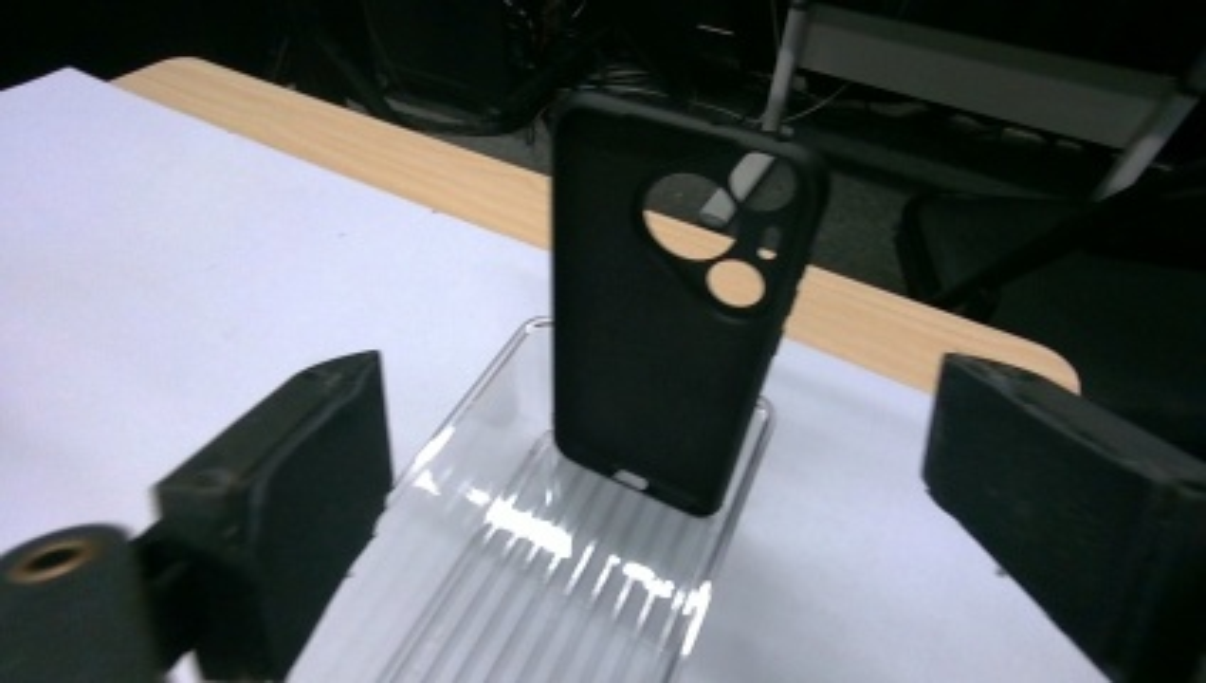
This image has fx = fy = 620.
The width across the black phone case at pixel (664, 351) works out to 76 mm.
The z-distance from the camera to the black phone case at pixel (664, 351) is 216 mm.
